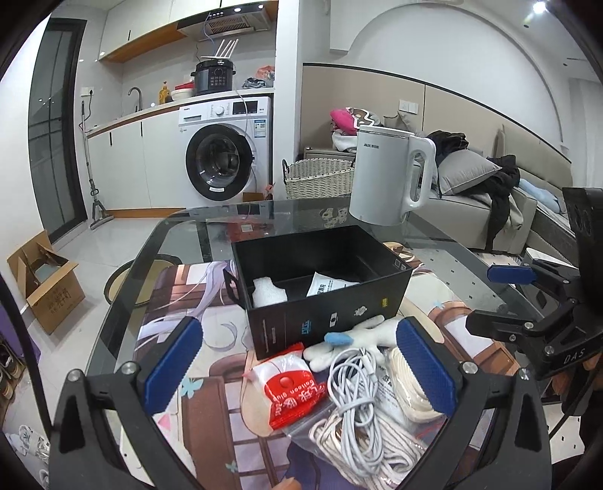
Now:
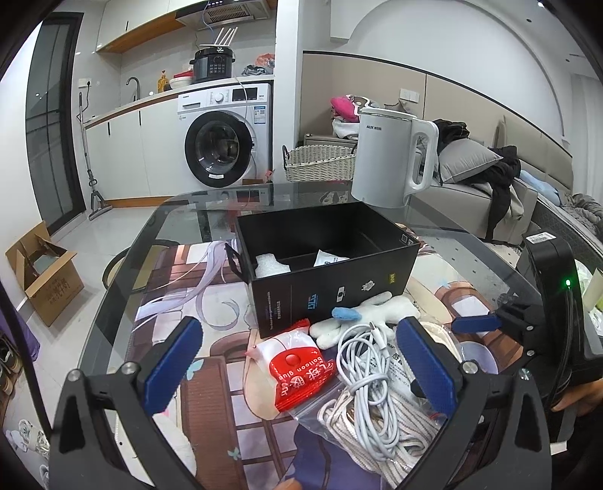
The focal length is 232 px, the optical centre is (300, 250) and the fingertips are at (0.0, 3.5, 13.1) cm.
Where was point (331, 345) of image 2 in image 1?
[324, 367]
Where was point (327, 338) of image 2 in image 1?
[319, 361]
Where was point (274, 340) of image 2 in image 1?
[270, 363]
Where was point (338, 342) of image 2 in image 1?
[330, 365]
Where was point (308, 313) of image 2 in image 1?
[302, 337]
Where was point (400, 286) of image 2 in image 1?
[393, 309]
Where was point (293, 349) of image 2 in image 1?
[286, 372]
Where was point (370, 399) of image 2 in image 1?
[357, 420]
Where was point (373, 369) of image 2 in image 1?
[361, 392]
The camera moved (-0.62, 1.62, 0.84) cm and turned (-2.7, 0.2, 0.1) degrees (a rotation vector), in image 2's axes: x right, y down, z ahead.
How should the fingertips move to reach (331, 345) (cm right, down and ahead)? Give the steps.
In image 1: (324, 367)
Lens distortion: small
Without the rotation = (324, 367) rotated by (2.7, -0.2, -0.1) degrees = (323, 354)
Shift in y = 354 - 345 = 9 px, too small to triangulate
Depth ≈ 18.8 cm
Right of the camera ≈ 2.7 cm
Down from the camera ≈ 8.2 cm
From the fingertips = (right, down, depth) - fingertips = (2.7, 8.2, 18.8) - (0.0, 3.5, 13.1) = (2.7, 4.7, 5.7) cm
Between the fingers? no
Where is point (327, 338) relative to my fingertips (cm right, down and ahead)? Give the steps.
In image 1: (319, 361)
Lens distortion: too large to triangulate
Depth ≈ 19.1 cm
Right of the camera ≈ 2.3 cm
Down from the camera ≈ 7.6 cm
From the fingertips = (right, down, depth) - fingertips = (2.3, 7.6, 19.1) - (0.0, 3.5, 13.1) = (2.3, 4.1, 6.0) cm
Between the fingers? no
